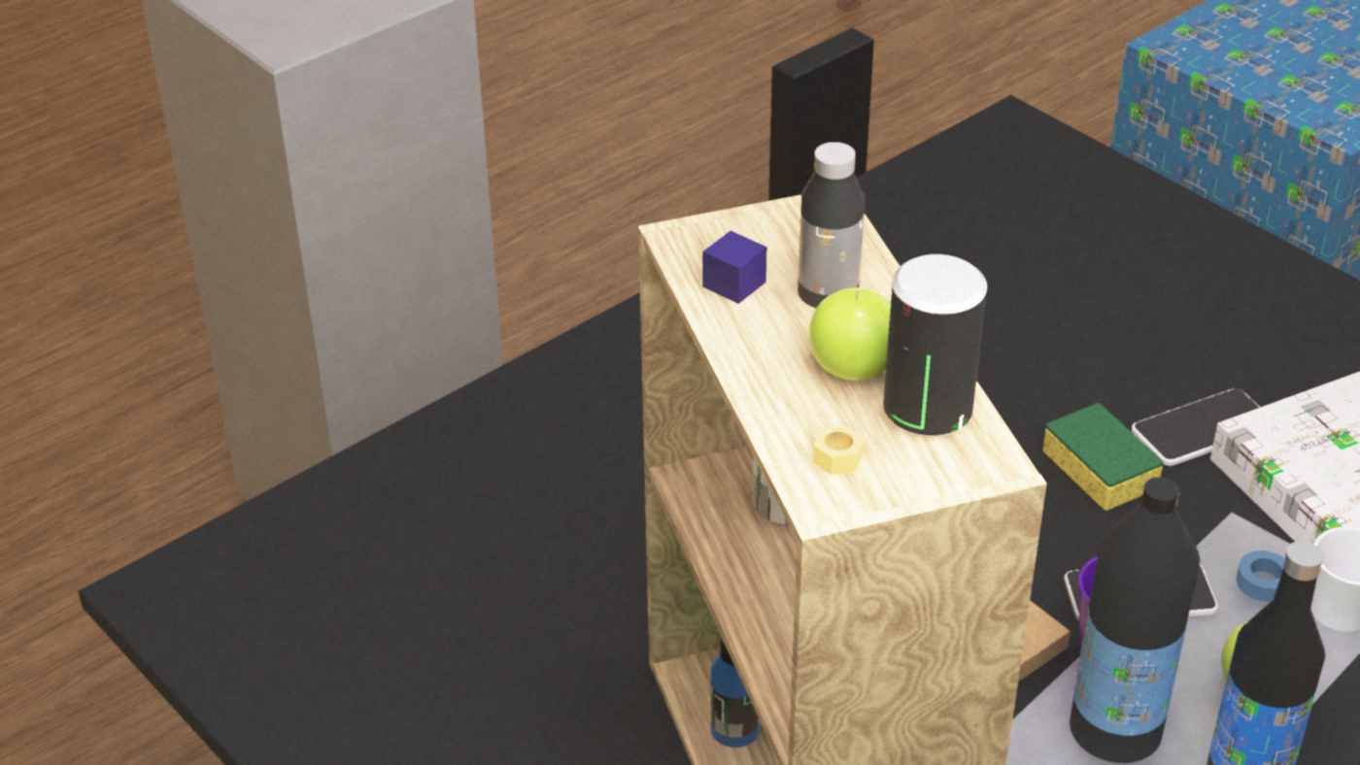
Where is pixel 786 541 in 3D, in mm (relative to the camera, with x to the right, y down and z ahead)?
(92, 138, 1802)

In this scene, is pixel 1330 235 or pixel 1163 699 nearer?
pixel 1163 699

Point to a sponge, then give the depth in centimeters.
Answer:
(1101,455), 222.7 centimeters

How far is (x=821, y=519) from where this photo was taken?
56.97 inches

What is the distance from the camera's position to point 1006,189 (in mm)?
2679

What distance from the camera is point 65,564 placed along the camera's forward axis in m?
3.265

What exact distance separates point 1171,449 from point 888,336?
0.889 metres

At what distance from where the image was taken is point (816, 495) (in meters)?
1.466

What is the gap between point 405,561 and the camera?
2169 millimetres

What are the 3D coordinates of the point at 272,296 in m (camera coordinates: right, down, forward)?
(-0.569, -0.120, 2.908)

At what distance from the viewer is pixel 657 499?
6.245 feet

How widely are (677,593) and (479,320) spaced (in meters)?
1.154

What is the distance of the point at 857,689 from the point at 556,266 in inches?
93.40

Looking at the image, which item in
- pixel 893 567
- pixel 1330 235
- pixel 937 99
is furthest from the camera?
pixel 937 99

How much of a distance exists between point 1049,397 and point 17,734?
1.593 meters

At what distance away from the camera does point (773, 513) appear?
71.06 inches

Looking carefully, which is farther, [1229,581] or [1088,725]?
[1229,581]

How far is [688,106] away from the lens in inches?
168.14
